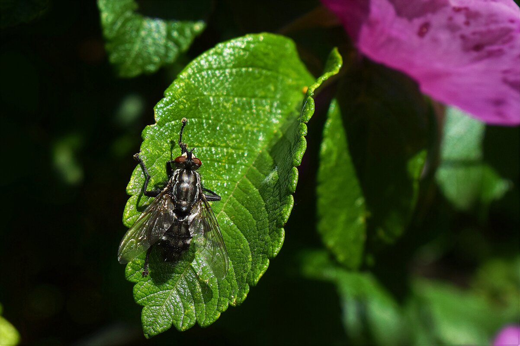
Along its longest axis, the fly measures 1.5 centimeters.
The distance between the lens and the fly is 8.1 centimeters.
